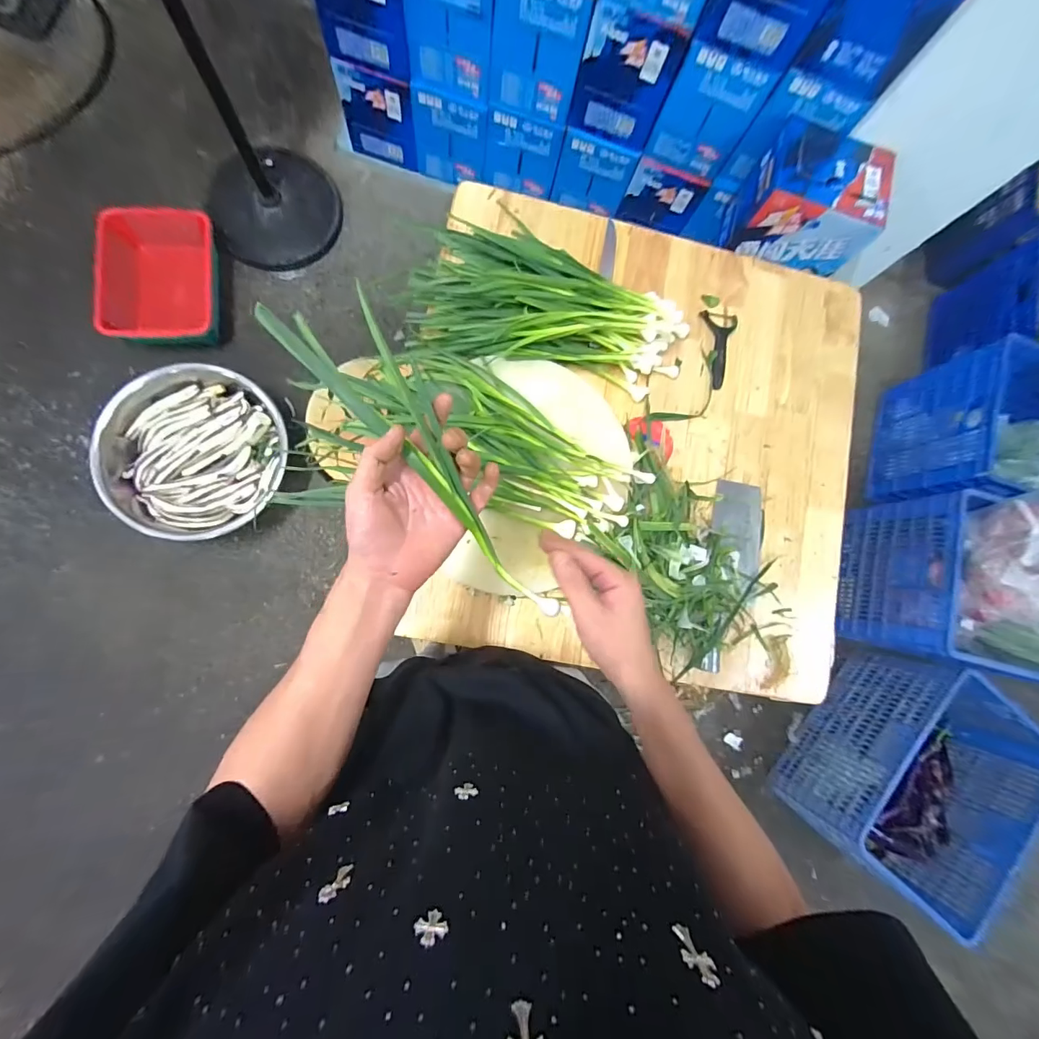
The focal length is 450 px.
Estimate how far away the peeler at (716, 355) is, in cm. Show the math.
Endpoints: (708, 310), (719, 390)
Actual size ≈ 14.3 cm
Size in the image = √((719 - 708)² + (390 - 310)²) = 81 px
Distance = focal length × actual size / size in the image = 450 × 14.3 / 81 = 79.4 cm
